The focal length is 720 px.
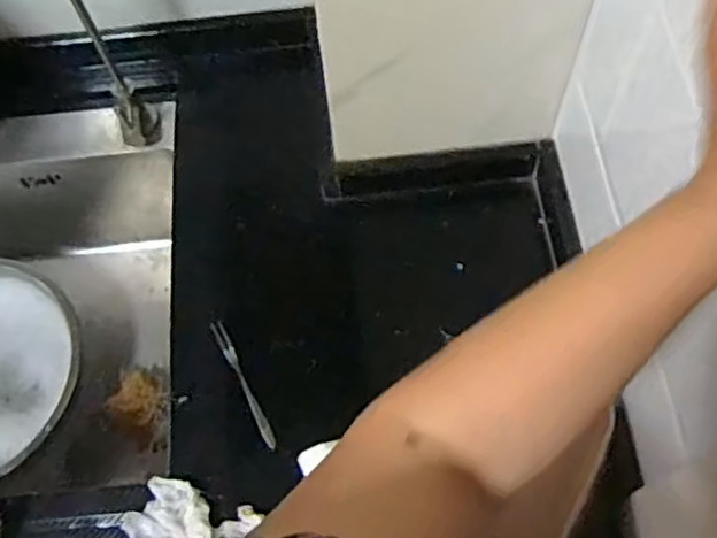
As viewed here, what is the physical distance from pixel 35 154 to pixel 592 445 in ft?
2.23

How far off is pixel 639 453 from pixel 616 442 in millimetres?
21

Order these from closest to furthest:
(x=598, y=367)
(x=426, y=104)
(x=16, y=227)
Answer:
(x=598, y=367) → (x=426, y=104) → (x=16, y=227)

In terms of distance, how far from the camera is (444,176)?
28.62 inches

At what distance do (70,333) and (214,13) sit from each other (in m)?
0.38

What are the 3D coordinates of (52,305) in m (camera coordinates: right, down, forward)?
(-0.336, 0.041, 0.789)

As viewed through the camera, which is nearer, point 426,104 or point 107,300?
point 426,104

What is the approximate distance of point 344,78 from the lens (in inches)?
23.63

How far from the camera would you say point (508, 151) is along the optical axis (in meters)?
0.72

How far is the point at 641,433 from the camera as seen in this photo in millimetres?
539

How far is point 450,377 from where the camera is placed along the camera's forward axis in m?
0.34

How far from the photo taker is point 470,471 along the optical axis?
1.121 ft

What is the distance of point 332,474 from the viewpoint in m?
0.33

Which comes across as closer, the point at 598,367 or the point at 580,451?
the point at 598,367

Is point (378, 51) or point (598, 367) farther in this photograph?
point (378, 51)

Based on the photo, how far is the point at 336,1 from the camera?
55.0 cm

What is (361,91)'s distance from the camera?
24.18 inches

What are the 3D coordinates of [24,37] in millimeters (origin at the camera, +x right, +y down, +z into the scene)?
(-368, -254, 802)

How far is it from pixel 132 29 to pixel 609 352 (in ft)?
1.98

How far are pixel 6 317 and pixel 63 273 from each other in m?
0.14

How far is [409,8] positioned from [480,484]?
0.39m

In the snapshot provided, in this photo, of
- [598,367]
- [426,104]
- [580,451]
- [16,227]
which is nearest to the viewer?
[598,367]

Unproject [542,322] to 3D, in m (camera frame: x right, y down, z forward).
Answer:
(0.087, 0.025, 0.335)
